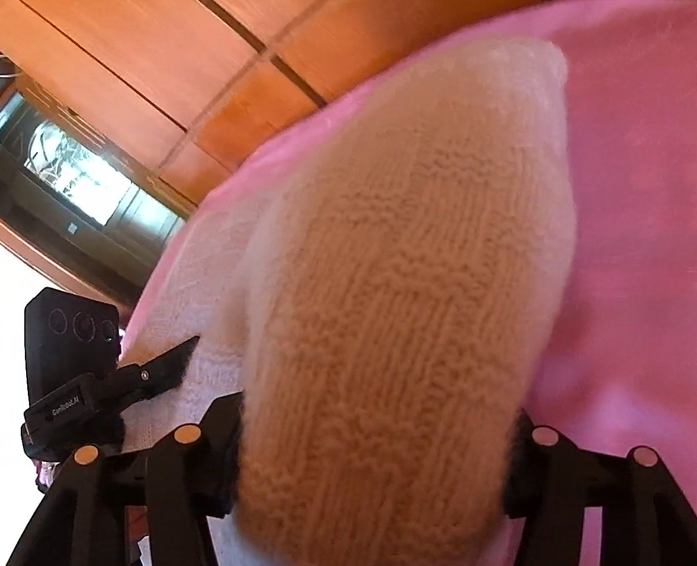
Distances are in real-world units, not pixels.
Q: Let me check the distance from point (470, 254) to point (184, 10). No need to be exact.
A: About 63 cm, straight-line.
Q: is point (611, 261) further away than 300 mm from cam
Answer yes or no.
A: No
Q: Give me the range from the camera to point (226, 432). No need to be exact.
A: Point (226, 432) sits about 8 cm away.
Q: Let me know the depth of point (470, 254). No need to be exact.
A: Maybe 8 cm.
